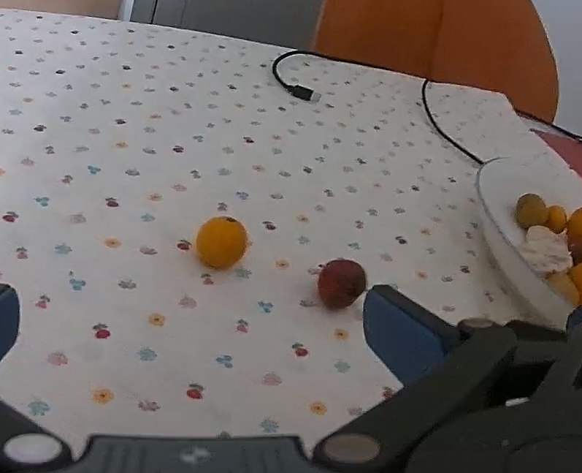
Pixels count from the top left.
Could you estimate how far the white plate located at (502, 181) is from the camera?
400 millimeters

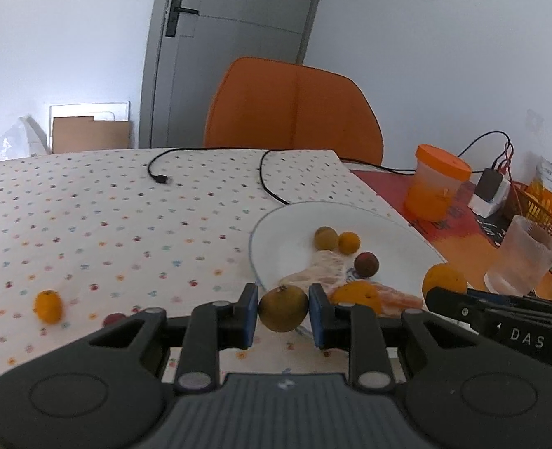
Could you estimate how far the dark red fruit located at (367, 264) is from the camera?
291 millimeters

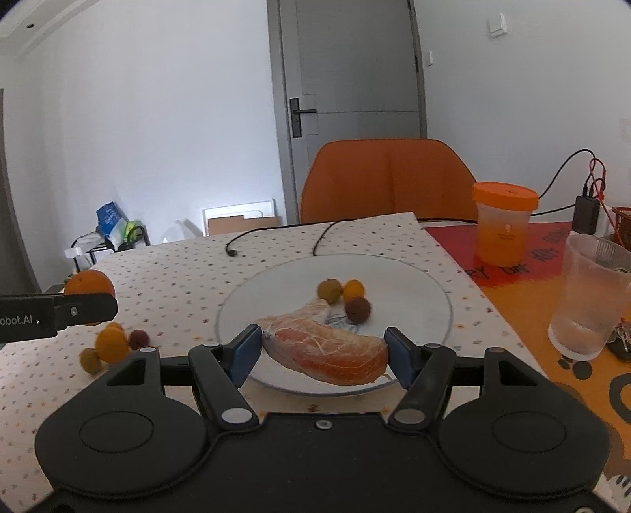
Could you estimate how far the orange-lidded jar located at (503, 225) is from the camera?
342 millimeters

